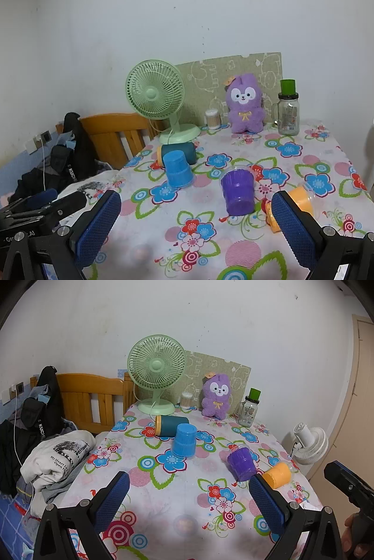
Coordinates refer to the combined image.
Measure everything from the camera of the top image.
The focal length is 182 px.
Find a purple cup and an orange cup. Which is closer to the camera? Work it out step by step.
Purple cup: pixel (238, 192), depth: about 31.5 cm
Orange cup: pixel (304, 199), depth: about 23.9 cm
Depths: 23.9 < 31.5
Closer: orange cup
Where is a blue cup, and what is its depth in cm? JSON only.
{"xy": [178, 170], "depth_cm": 42.5}
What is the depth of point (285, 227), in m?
0.085
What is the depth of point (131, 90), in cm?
60.6
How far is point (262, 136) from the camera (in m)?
0.615
